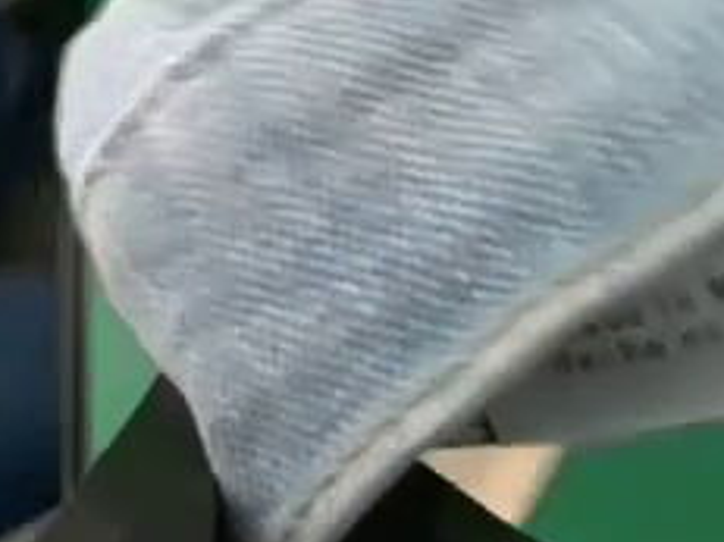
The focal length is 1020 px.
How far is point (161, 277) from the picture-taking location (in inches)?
3.14

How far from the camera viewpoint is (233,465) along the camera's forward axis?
7.7 centimetres

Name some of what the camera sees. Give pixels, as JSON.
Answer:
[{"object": "fabric", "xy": [543, 79]}]

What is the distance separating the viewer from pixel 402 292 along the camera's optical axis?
7.9 cm

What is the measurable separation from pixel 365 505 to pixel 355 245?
1.9 cm

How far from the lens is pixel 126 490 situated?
0.070 meters

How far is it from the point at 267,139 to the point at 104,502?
0.030 meters

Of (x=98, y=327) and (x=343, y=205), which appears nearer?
(x=343, y=205)

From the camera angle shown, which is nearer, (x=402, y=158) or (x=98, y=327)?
(x=402, y=158)

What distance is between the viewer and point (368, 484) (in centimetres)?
7.4

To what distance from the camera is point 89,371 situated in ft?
1.530

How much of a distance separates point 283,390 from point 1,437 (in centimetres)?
59.7

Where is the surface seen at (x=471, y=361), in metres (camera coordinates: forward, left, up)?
(0.079, -0.008, -0.007)

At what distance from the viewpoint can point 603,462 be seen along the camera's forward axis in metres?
0.361

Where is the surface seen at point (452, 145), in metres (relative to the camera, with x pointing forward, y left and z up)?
(0.079, -0.006, 0.009)

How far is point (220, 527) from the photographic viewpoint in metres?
0.072
